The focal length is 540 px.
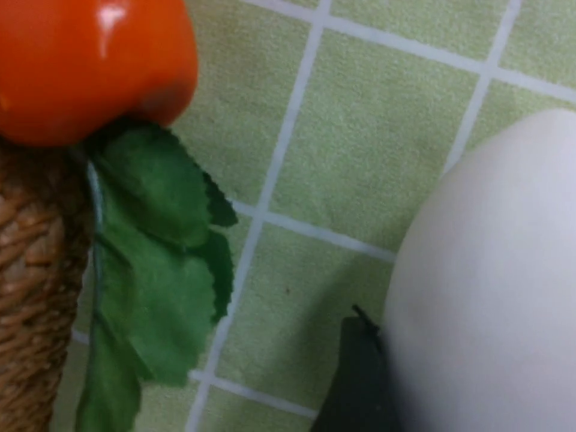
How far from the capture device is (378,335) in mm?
107

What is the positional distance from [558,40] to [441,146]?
3.2 centimetres

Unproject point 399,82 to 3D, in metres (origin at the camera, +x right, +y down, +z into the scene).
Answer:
(0.025, -0.029, 0.120)

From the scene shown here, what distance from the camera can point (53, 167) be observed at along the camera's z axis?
10.8 cm

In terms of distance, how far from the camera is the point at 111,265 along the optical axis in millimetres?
97

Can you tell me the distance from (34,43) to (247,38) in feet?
0.17

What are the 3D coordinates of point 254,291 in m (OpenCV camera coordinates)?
(-0.008, 0.019, 0.132)

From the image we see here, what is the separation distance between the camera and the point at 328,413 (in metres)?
0.08

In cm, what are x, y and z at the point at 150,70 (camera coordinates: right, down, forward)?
(-2.3, -2.4, 9.1)

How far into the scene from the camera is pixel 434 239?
0.10 meters

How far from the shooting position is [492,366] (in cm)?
8.4

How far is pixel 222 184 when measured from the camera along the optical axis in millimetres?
129

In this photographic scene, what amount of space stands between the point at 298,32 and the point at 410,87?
0.03 metres

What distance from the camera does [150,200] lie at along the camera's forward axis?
95mm

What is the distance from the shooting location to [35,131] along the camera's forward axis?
9.1 cm

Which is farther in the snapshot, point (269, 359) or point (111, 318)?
point (269, 359)

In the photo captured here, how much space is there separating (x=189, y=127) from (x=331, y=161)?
34mm

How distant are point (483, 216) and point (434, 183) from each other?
0.03 m

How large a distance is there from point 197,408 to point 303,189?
0.207 feet

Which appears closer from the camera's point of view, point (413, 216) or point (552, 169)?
point (552, 169)

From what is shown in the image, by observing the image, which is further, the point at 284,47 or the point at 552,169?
the point at 284,47
